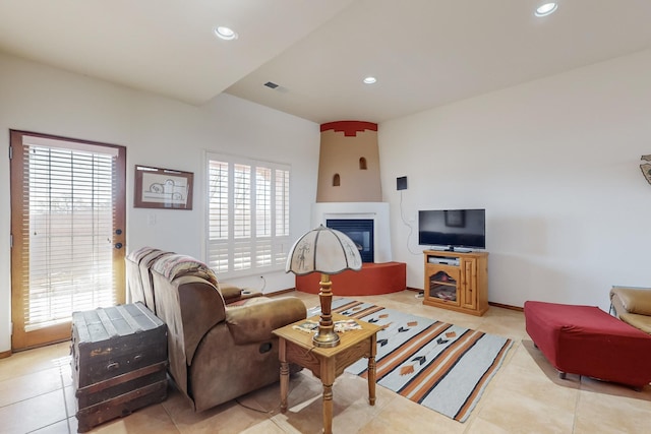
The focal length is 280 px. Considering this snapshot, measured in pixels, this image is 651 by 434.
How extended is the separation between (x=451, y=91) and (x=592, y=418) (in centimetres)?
363

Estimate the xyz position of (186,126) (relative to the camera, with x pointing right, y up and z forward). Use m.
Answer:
(-1.73, 1.13, 3.50)

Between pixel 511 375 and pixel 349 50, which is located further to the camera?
pixel 349 50

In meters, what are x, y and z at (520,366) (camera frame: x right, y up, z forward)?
(1.60, -1.23, 2.31)

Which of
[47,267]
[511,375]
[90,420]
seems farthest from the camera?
[47,267]

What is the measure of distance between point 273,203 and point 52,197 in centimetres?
248

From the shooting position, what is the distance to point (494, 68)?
326 centimetres

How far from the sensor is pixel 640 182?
2.96 metres

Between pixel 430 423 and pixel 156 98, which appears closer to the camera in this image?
pixel 430 423

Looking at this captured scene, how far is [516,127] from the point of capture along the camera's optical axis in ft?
12.1

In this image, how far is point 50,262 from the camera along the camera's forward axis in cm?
268

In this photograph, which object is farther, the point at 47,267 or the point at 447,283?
the point at 447,283

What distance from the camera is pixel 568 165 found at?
3348 millimetres

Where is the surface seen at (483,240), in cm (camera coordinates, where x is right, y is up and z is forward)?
(204, -30, 362)

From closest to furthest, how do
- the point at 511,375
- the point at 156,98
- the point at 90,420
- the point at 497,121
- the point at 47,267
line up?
the point at 90,420, the point at 511,375, the point at 47,267, the point at 156,98, the point at 497,121

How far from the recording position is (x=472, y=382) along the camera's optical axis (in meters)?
2.09

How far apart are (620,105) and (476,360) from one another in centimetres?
317

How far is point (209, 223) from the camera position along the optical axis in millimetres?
3703

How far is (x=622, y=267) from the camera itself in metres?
3.03

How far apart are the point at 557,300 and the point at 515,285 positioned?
0.45 metres

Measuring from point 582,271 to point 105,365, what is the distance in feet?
15.0

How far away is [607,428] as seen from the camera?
1.63 meters

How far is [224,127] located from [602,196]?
465 centimetres
